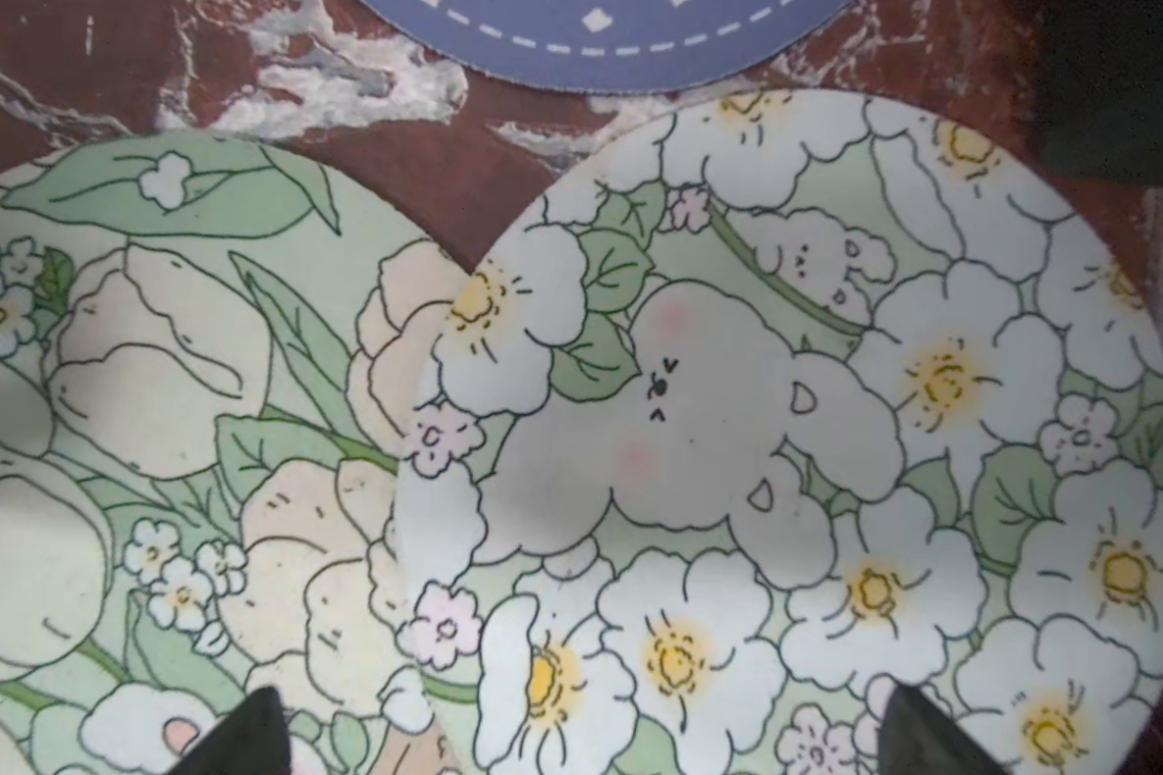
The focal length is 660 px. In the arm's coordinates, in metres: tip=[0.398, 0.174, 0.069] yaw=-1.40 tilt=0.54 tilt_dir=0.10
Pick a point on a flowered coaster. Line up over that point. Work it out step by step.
Flowered coaster: at (796, 468)
Going straight down, the gripper lands at: (574, 603)
Error right in the picture ≈ 0.050 m
Error up in the picture ≈ 0.028 m
Picture right, in the arm's axes = (cos(yaw), sin(yaw)) = (cos(-1.40), sin(-1.40)) = (0.170, -0.985)
Picture up, in the arm's axes = (-sin(yaw), cos(yaw)) = (0.985, 0.170)
Move = error right × picture right + error up × picture up = 0.050 × (0.170, -0.985) + 0.028 × (0.985, 0.170) = (0.036, -0.044) m
Target = tip + move = (0.398, 0.174) + (0.036, -0.044) = (0.434, 0.130) m
Length of the move = √(0.036² + (-0.044)²) = 0.057 m
Lined up before moving (within 0.02 m)? 0.057 ≥ 0.02, so no
